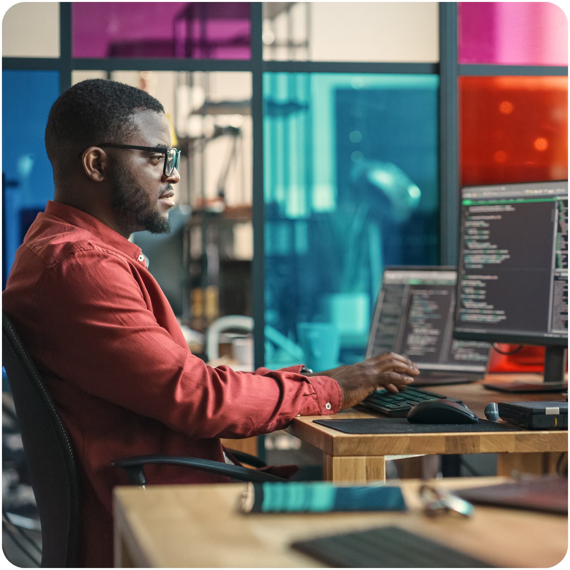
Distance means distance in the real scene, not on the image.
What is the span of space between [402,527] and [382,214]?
2.39m

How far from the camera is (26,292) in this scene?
1.33 meters

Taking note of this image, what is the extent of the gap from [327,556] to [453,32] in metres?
2.73

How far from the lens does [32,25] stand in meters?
2.70

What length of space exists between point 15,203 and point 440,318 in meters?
1.80

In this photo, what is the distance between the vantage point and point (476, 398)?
177 cm

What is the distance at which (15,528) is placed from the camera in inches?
110

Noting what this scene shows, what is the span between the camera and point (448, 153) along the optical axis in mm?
2889

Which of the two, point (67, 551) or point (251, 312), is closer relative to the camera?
point (67, 551)

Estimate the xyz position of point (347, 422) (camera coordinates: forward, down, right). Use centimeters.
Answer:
(144, 30, 13)

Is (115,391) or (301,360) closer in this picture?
(115,391)

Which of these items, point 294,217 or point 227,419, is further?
point 294,217

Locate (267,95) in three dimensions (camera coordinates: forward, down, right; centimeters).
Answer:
(281, -80, -8)

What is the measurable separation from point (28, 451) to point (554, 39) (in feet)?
8.84

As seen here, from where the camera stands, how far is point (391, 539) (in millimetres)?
591

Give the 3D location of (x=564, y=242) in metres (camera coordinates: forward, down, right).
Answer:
(1.82, -0.12, 0.76)

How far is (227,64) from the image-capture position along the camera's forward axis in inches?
109

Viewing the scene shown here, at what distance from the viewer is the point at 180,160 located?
482 centimetres

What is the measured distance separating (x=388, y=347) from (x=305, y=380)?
2.88ft

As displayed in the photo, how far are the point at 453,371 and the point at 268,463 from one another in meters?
1.07

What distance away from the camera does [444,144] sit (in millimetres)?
2895
